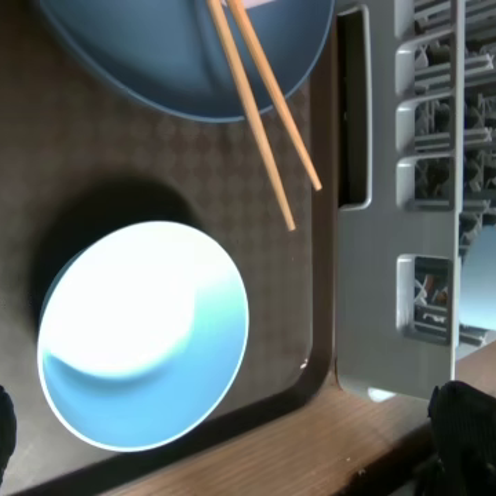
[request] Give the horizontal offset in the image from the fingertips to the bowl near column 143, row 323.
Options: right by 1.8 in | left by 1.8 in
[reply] left by 1.8 in
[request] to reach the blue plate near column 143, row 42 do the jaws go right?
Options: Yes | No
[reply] No
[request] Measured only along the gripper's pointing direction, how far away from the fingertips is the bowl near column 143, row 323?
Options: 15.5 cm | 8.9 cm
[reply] 15.5 cm
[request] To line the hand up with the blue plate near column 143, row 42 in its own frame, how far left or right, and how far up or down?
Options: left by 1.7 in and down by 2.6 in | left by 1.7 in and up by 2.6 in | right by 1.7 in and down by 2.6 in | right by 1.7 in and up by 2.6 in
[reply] left by 1.7 in and up by 2.6 in
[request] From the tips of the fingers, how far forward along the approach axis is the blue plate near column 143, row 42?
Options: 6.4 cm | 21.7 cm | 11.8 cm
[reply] 21.7 cm
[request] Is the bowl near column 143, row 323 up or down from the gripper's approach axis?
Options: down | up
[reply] down
